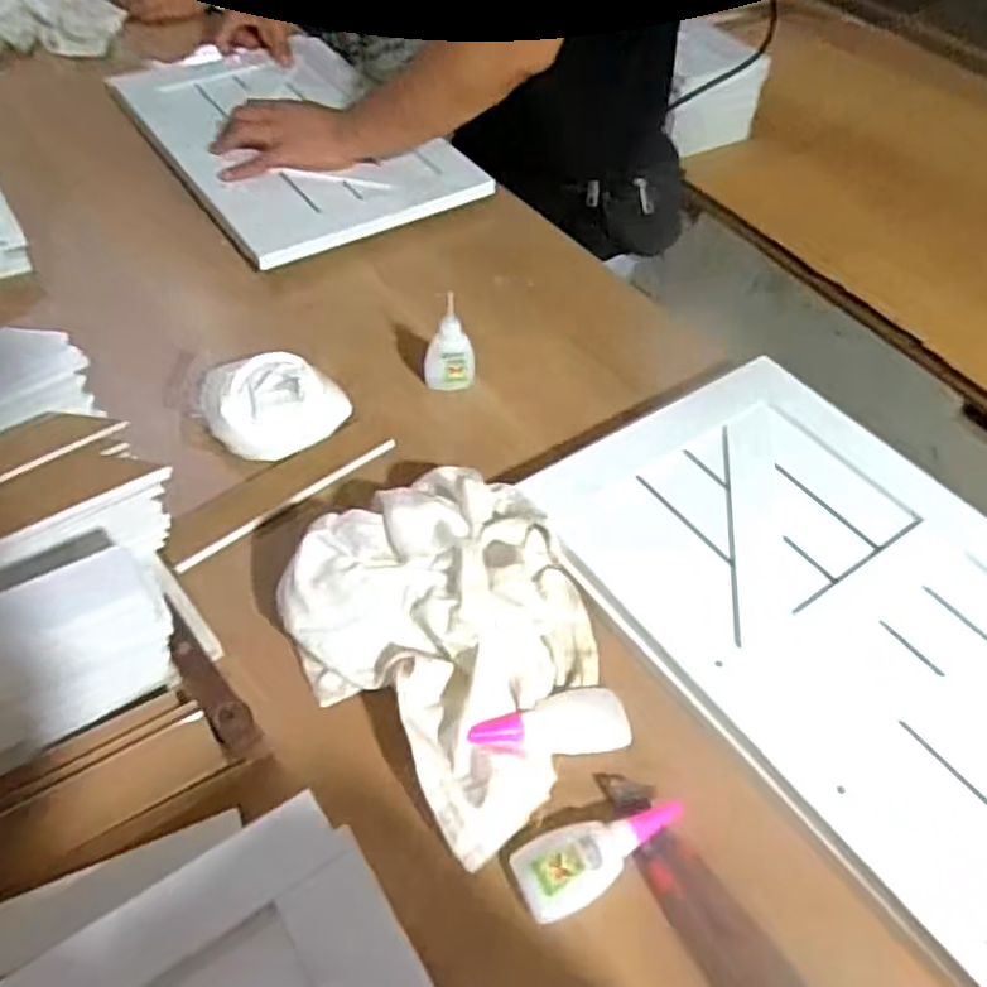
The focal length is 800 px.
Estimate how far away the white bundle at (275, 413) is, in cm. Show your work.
Opposite edges: (198, 406), (352, 406)
Actual size ≈ 12.3 cm
Size in the image = 352 - 198 = 154 px
Depth = focal length · actual size / size in the image = 800 · 12.3 / 154 = 63.9 cm
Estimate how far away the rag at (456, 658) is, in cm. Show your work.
Opposite edges: (306, 530), (548, 800)
Actual size ≈ 23.1 cm
Size in the image = √((548 - 306)² + (800 - 530)²) = 363 px
Depth = focal length · actual size / size in the image = 800 · 23.1 / 363 = 50.9 cm
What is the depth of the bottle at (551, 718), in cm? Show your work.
Opposite edges: (467, 733), (628, 717)
Actual size ≈ 9.9 cm
Size in the image = √((628 - 467)² + (733 - 717)²) = 162 px
Depth = focal length · actual size / size in the image = 800 · 9.9 / 162 = 48.9 cm
